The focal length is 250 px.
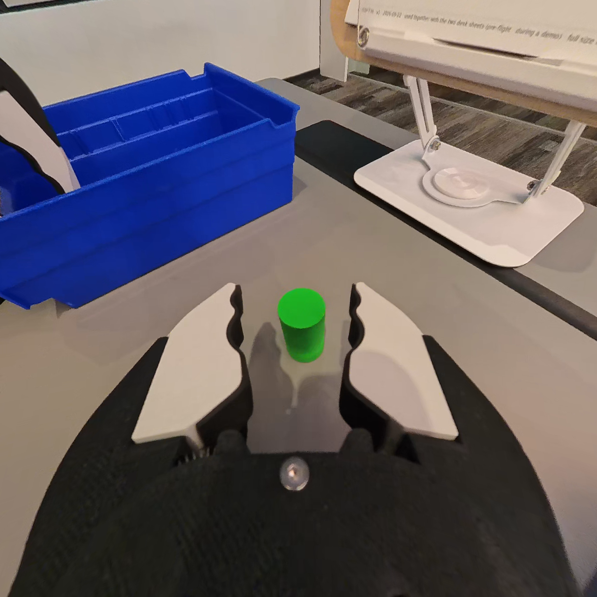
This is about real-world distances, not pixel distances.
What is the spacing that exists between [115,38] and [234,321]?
9.532 feet

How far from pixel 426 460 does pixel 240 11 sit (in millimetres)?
3307

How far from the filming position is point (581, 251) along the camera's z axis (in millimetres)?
250

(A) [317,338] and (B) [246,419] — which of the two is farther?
(A) [317,338]

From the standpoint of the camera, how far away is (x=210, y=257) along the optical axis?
0.905ft

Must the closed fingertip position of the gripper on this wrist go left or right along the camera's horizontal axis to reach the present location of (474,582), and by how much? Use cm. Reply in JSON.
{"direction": "right", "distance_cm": 2.8}

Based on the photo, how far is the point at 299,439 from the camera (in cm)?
17.2

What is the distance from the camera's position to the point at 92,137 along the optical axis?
0.312m

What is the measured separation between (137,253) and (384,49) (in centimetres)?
27.9

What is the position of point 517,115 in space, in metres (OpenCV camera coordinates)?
(1.750, -1.466, 2.003)

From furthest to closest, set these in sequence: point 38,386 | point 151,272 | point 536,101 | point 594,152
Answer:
point 594,152
point 151,272
point 38,386
point 536,101

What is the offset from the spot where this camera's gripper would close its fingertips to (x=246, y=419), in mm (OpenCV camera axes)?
(-15, 44, -68)

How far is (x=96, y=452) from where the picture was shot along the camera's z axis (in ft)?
0.188

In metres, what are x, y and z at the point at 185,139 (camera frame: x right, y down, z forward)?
(-0.166, -0.235, 0.369)

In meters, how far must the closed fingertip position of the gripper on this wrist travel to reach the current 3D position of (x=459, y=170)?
0.312

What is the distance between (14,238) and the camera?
6.91 inches

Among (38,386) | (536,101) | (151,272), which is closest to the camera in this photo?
(536,101)

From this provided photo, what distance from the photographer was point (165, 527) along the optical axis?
0.141 feet

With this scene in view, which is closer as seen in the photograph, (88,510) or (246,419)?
(88,510)

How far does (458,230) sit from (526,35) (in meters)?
0.149

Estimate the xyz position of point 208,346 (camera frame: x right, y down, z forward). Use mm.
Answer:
(-31, 17, 86)

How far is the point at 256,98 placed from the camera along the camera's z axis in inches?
11.17

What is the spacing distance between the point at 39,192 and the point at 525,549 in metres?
0.484

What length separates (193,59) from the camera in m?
2.163

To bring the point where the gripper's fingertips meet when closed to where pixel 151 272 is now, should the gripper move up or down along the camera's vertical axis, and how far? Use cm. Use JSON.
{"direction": "up", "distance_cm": 2.1}

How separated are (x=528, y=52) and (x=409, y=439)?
241 mm

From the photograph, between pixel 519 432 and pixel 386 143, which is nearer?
pixel 519 432
